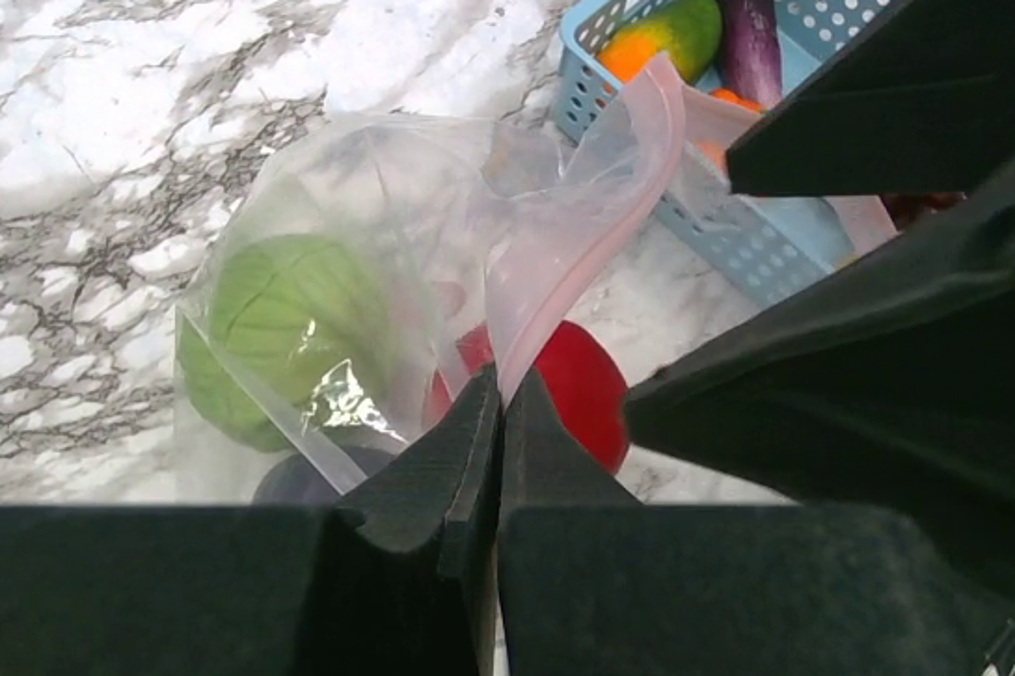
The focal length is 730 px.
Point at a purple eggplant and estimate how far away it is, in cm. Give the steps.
Position in the image: (749, 53)
Endpoints: (723, 36), (775, 28)
Size in pixels = √((775 − 723)² + (36 − 28)²) = 53 px
Real size ≈ 3.4 cm
Distance = focal length × real size ÷ size in pixels = 730 × 3.4 ÷ 53 = 46.8 cm
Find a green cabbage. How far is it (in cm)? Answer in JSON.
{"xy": [261, 310], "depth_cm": 30.2}
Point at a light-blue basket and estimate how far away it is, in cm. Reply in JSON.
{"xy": [773, 244], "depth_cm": 39.4}
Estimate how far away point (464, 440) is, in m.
0.101
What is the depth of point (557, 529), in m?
0.033
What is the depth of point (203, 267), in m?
0.393
